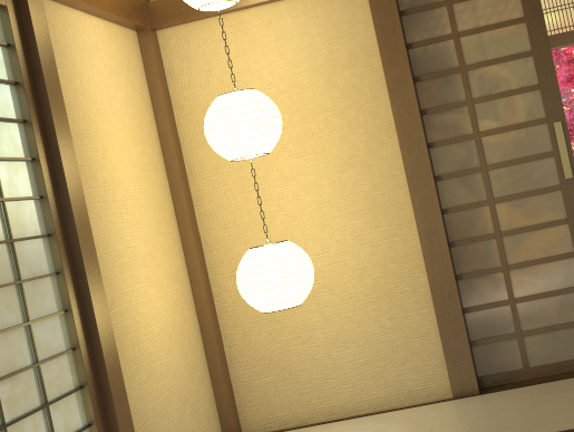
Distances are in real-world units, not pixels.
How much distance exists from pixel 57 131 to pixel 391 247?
1906 millimetres

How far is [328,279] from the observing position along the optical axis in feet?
17.2

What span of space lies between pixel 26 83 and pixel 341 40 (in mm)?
1820

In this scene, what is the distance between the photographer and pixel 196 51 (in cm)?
535

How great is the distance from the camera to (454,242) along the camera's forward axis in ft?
17.1

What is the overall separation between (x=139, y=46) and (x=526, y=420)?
2.76 meters

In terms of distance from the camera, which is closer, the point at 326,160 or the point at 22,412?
the point at 22,412

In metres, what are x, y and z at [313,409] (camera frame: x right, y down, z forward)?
(0.15, 1.03, 5.30)

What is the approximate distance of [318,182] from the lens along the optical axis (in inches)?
206

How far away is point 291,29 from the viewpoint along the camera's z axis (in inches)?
206

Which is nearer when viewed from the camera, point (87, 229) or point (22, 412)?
point (22, 412)

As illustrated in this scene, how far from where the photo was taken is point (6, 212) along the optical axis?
3654 millimetres

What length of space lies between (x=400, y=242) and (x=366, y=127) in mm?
630

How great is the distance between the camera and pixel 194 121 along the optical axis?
17.6 ft

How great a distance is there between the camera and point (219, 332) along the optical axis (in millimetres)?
5371

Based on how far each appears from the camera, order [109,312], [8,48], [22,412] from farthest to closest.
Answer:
[109,312] > [8,48] > [22,412]

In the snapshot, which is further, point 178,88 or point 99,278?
point 178,88

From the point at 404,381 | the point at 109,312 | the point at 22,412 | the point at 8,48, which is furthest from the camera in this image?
the point at 404,381

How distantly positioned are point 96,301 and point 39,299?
33 cm

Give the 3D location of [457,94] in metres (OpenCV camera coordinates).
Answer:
(0.90, -0.65, 5.18)

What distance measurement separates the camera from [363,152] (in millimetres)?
5176

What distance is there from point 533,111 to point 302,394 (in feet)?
6.36

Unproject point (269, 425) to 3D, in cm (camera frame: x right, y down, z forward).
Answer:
(-9, 112, 536)
